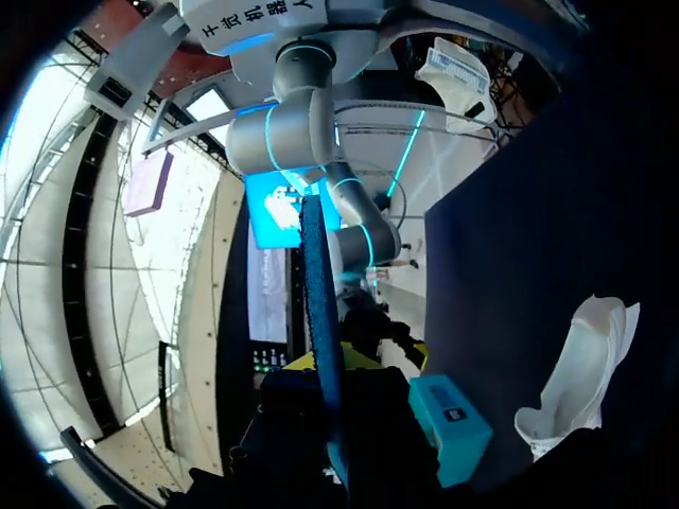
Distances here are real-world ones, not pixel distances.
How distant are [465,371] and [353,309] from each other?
0.476 meters

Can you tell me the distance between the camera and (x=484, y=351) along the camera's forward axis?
1.477ft

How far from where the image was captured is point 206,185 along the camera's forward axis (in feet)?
17.082

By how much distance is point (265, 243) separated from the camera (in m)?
1.651

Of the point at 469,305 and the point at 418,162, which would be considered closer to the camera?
the point at 469,305

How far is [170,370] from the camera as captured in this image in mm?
4176

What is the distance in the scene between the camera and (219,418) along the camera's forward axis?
4.737m

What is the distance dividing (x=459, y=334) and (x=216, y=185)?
667.0 centimetres

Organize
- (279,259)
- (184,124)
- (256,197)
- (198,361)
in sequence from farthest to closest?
(279,259) > (198,361) > (184,124) > (256,197)

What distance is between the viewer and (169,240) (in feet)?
15.099

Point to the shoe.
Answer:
(578, 371)

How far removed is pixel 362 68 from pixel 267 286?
24.863 feet

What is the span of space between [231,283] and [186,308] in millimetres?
1737

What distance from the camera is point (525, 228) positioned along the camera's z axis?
319 millimetres

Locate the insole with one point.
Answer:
(319, 308)

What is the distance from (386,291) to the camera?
6570 mm

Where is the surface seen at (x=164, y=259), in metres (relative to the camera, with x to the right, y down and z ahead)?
(-4.433, -0.013, 4.522)

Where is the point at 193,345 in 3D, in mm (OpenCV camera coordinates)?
(-4103, 2434, 5107)

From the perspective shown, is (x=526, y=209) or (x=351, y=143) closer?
(x=526, y=209)
